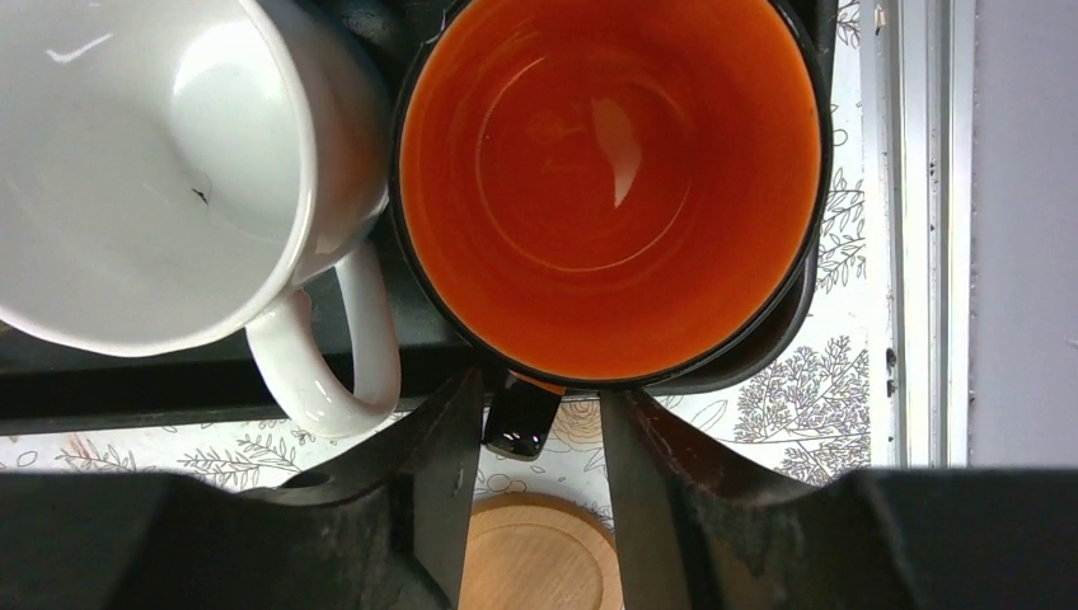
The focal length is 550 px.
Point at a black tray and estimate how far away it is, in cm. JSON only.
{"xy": [69, 388], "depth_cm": 20.3}
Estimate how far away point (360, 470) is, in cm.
7.9
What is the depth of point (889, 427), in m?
0.234
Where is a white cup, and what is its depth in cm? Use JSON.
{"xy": [196, 108], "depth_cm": 17.9}
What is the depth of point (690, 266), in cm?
14.4
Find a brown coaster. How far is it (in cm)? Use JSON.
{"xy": [540, 558], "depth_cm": 23.2}
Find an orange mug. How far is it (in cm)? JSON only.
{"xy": [612, 126], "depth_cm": 16.3}
